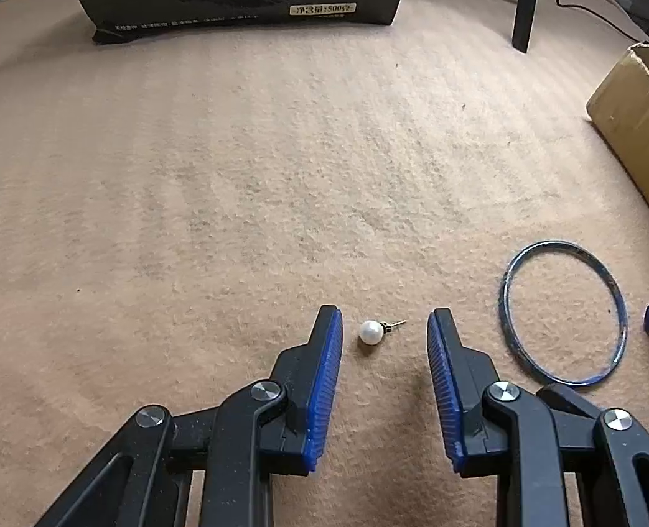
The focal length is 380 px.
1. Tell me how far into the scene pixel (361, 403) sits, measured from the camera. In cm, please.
12.4 centimeters
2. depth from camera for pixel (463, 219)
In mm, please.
160 millimeters
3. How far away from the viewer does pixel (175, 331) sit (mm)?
130 millimeters
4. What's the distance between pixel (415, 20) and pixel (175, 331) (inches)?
10.6 inches
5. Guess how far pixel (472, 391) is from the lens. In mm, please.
78 millimeters
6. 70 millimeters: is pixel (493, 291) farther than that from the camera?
Yes
